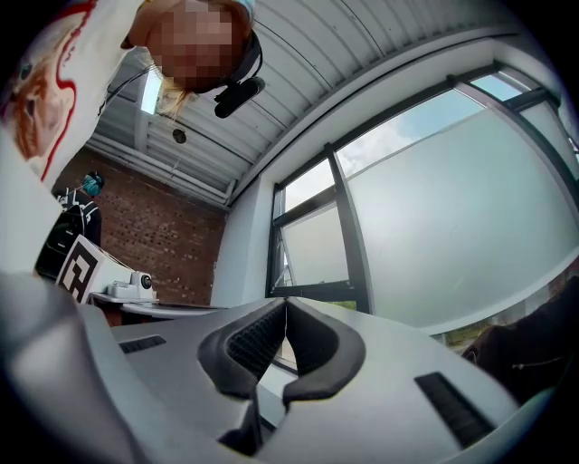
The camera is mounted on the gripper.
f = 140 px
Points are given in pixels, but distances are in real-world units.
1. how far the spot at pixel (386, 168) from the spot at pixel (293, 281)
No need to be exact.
Straight line: 132 centimetres.
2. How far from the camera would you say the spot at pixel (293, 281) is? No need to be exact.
The camera is 131 centimetres from the spot at pixel (293, 281).
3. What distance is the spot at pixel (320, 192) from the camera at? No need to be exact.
Somewhere near 130 centimetres.
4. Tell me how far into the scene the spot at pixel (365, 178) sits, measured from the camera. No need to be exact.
104 centimetres from the camera.
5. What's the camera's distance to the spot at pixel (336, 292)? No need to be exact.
Approximately 83 centimetres.
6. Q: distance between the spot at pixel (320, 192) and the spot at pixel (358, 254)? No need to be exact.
About 72 centimetres.
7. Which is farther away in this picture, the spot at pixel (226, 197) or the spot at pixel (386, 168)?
The spot at pixel (226, 197) is further.
